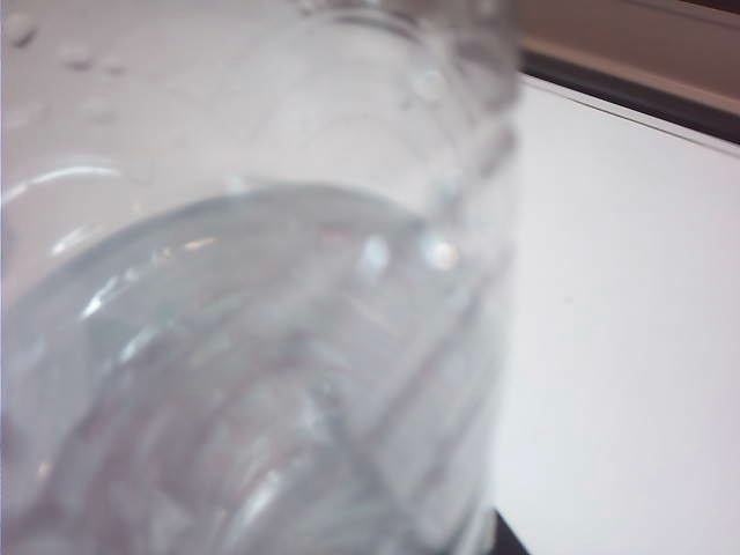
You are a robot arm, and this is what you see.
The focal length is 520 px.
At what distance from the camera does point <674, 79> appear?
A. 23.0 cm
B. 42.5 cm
B
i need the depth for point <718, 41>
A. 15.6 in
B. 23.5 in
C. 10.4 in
A
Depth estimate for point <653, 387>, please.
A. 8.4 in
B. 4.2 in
A
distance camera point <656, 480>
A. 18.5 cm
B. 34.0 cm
A
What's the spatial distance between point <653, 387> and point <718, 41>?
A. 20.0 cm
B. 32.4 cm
B
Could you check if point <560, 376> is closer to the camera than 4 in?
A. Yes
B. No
B
